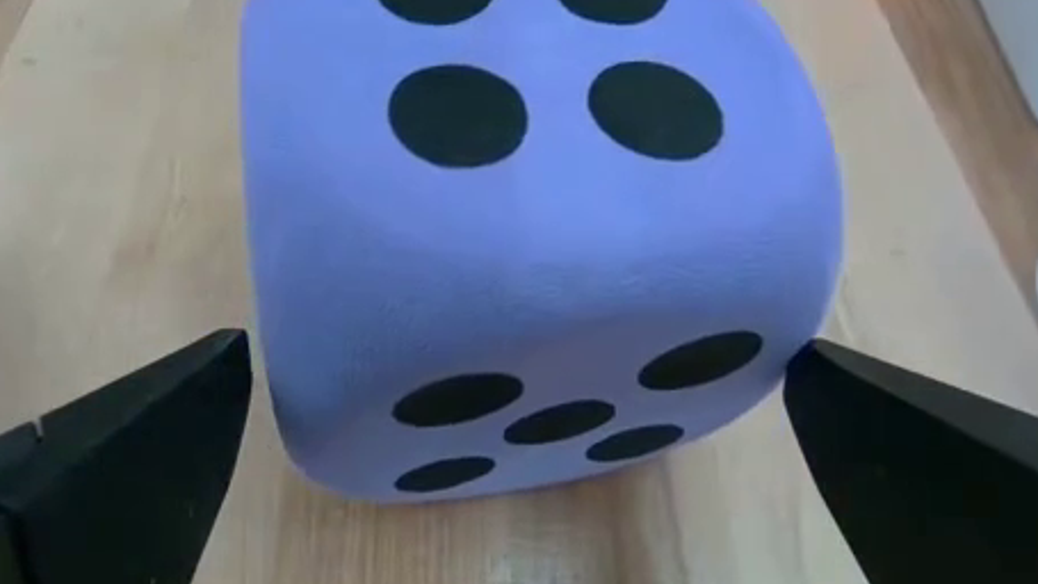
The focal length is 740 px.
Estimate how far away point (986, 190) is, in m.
0.203
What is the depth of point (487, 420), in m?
0.101
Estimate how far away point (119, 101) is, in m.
0.193
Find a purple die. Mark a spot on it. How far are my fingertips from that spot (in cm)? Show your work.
Where the fingertips would meet: pixel (525, 364), depth ≈ 10.9 cm
Purple die: pixel (539, 163), depth ≈ 8.5 cm
Ahead = object depth - fingertip depth = 8.5 - 10.9 = -2.4 cm
Right of the fingertips ≈ -0.1 cm
Down from the fingertips ≈ -2.7 cm
Straight-line distance = √(ahead² + right² + down²) = √((-2.4)² + (-0.1)² + (-2.7)²) = 3.6 cm
